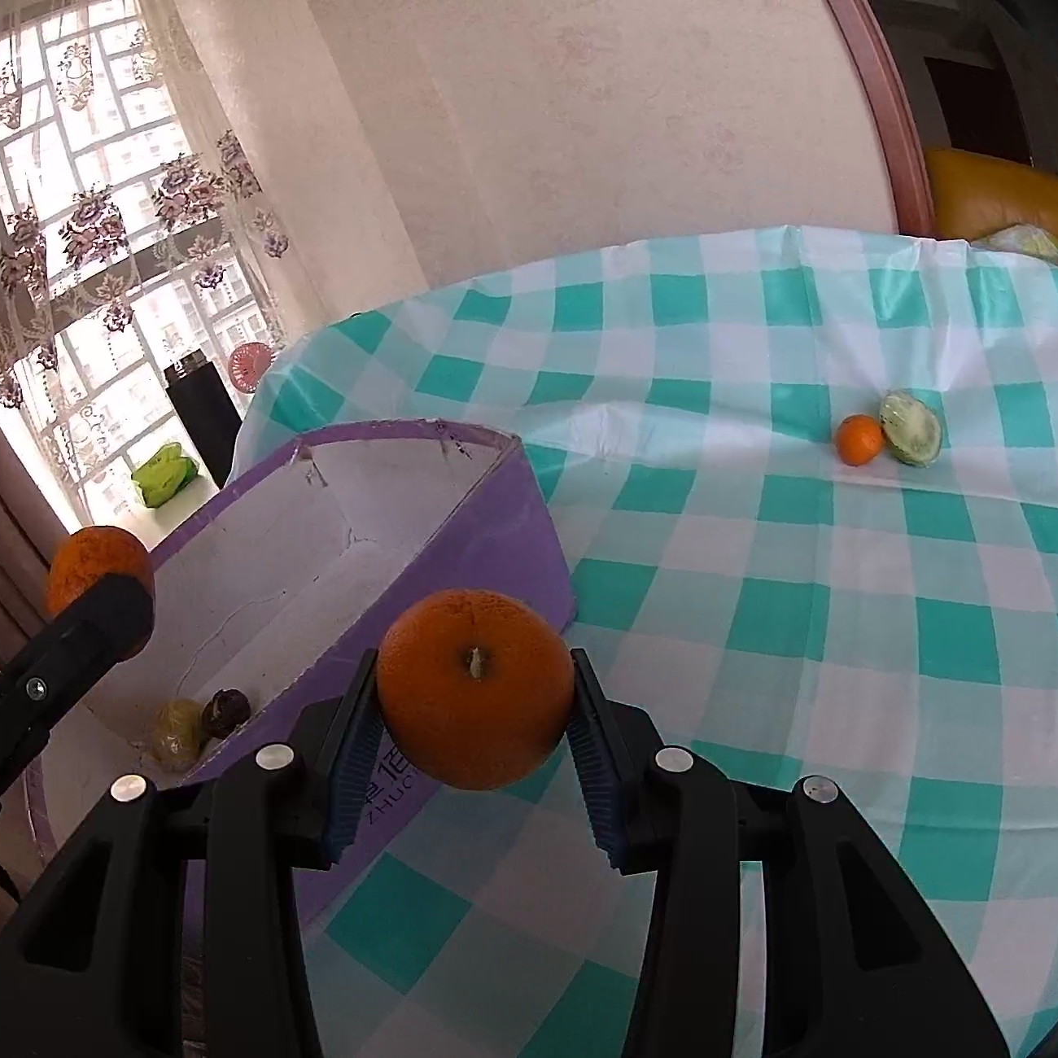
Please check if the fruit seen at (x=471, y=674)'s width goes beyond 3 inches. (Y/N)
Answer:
N
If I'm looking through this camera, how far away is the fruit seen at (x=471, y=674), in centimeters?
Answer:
Maybe 9.4 centimeters.
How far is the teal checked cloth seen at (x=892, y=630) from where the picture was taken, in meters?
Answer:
0.199 meters, roughly.
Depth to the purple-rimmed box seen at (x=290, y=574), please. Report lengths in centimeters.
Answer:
Roughly 42.7 centimeters.
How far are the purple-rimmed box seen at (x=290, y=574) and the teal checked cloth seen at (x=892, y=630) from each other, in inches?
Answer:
That's roughly 17.8 inches.
